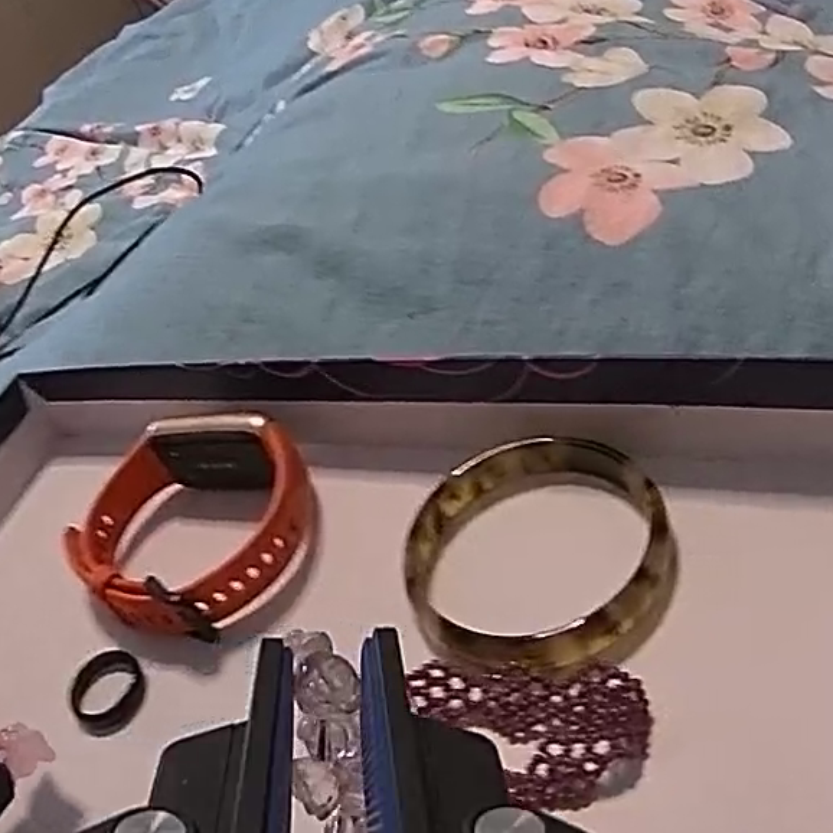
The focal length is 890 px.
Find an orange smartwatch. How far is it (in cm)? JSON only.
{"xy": [222, 447], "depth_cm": 24.3}
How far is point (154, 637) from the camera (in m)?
0.229
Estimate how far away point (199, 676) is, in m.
0.215
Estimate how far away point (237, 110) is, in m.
0.863
